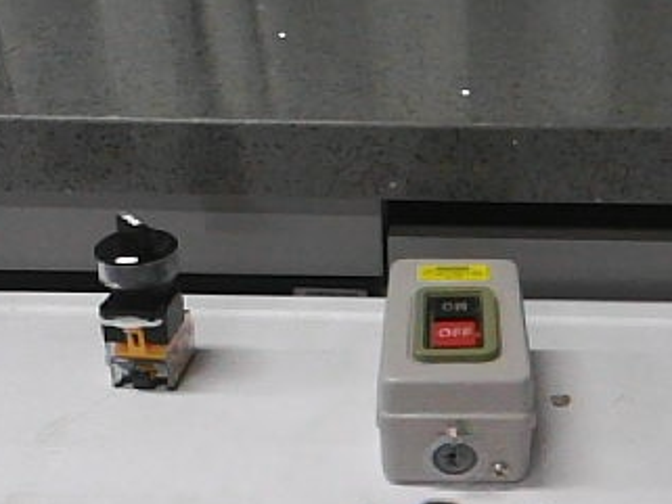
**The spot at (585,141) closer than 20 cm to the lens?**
No.

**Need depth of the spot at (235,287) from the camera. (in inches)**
21.5

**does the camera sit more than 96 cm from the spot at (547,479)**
No.

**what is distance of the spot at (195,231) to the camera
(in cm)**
53.4

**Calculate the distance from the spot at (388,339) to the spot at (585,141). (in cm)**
14.7

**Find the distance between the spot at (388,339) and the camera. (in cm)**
39.9

